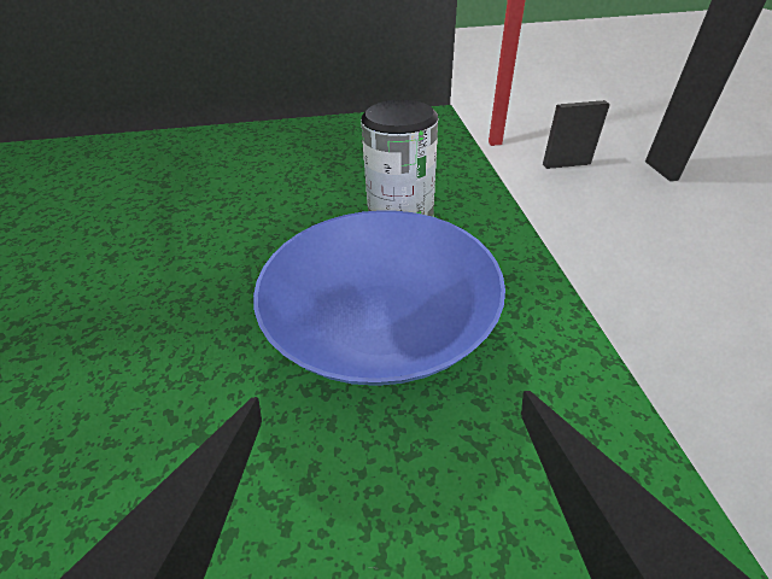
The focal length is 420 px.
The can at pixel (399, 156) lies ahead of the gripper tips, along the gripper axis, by two hundred twenty-three millimetres.
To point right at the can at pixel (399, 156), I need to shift ten millimetres right and eighty-six millimetres up.
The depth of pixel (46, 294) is three hundred eighty-seven millimetres.
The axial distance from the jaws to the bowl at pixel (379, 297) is one hundred ninety-five millimetres.
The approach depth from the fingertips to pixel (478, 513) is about thirty-six millimetres.
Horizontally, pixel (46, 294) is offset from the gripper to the left.
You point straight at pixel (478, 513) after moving fifty millimetres right and ninety-nine millimetres down.
